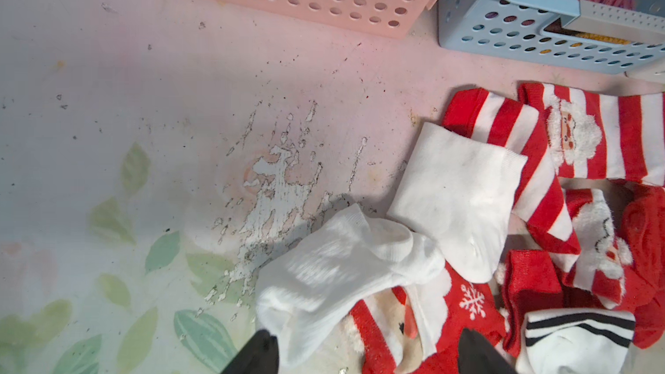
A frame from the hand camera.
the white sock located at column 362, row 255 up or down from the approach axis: down
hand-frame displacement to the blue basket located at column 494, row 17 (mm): right 87, then up 82, then forward 163
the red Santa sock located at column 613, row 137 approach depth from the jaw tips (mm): 188
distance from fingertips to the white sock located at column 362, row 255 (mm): 93
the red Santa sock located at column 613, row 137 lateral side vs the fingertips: right
